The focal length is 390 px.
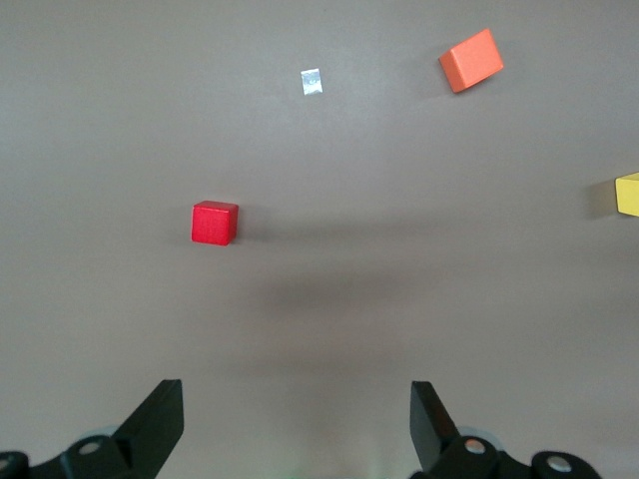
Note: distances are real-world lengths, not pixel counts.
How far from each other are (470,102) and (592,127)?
0.551ft

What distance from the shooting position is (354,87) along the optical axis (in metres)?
0.504

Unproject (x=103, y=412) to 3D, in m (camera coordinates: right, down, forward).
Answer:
(-0.364, 0.281, 0.637)

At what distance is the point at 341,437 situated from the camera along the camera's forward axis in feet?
2.101

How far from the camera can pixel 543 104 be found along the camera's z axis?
506mm

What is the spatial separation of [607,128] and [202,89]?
1.777ft

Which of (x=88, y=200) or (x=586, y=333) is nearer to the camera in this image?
(x=88, y=200)

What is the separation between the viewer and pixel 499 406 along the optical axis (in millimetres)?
620

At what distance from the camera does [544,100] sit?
505 mm

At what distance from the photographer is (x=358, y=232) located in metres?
0.553

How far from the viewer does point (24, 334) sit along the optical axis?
604 mm

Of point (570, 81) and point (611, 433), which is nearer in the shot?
point (570, 81)

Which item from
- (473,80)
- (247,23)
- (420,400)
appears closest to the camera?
(420,400)

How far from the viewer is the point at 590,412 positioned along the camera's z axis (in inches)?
24.41

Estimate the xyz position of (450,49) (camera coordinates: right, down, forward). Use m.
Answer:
(0.150, -0.227, 0.448)

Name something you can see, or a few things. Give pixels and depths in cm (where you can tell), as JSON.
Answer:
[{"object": "orange-red cube", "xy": [471, 60], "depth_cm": 45.0}, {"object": "yellow cube", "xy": [627, 194]}, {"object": "red cube", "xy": [216, 222], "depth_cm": 50.7}]

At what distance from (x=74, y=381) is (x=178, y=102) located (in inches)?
18.78

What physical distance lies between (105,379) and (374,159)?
0.548 meters
